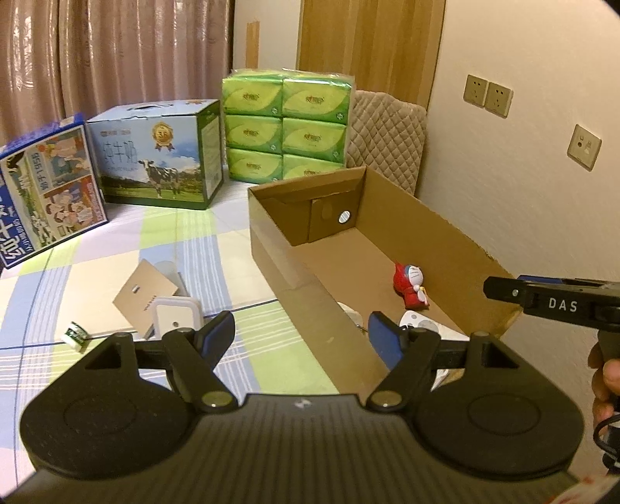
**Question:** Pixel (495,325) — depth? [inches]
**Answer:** 12.1 in.

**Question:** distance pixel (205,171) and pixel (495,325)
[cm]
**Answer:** 54.8 cm.

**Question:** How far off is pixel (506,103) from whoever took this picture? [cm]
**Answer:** 58.4 cm.

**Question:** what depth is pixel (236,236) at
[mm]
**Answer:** 503 mm.

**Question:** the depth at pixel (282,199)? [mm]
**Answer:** 415 mm.

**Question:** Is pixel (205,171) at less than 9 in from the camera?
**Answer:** No.

